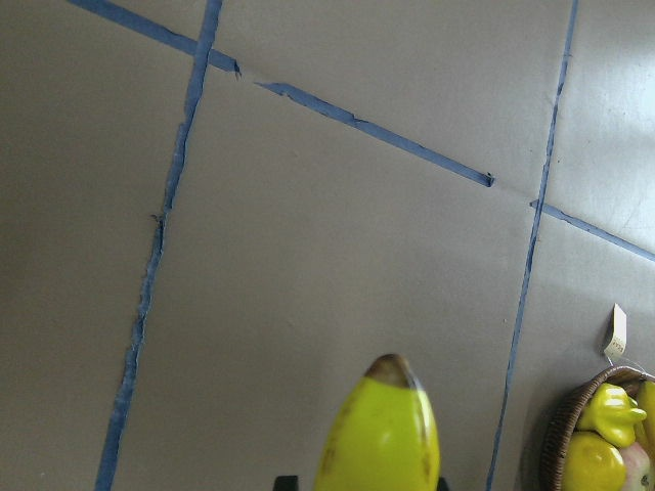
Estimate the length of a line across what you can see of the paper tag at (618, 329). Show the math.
Actual span: about 6.5 cm
Endpoints: (612, 357), (623, 312)
Span in the image = sqrt((623 - 612)^2 + (357 - 312)^2) = 46 px
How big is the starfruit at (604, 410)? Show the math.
Actual span: about 5.9 cm
Endpoints: (588, 403), (635, 424)
Span in the image = sqrt((635 - 588)^2 + (424 - 403)^2) = 51 px
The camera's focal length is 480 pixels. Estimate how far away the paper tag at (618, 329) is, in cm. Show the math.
Distance from the camera = focal length * actual span / span in the image = 480 * 6.5 / 46 = 67.8 cm
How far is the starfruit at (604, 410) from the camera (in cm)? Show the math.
Distance from the camera = focal length * actual span / span in the image = 480 * 5.9 / 51 = 55.5 cm
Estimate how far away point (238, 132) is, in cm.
32.1
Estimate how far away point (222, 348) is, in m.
0.325
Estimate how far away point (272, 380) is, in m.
0.348
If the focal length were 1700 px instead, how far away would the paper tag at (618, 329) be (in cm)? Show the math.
Distance from the camera = focal length * actual span / span in the image = 1700 * 6.5 / 46 = 240.2 cm
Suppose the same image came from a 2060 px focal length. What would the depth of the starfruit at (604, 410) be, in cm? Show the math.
Distance from the camera = focal length * actual span / span in the image = 2060 * 5.9 / 51 = 238.3 cm
